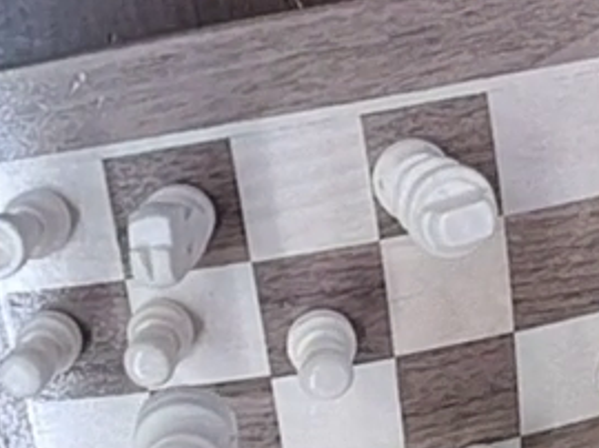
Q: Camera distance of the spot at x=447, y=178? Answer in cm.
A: 13 centimetres.
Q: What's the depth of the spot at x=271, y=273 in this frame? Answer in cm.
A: 18 centimetres.
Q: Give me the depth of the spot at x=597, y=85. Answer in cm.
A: 17 centimetres.
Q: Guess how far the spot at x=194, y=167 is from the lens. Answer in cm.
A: 17 centimetres.
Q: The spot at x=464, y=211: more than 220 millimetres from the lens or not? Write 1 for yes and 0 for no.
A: 0
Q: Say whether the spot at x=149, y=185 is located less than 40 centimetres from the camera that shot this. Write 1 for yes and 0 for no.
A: 1
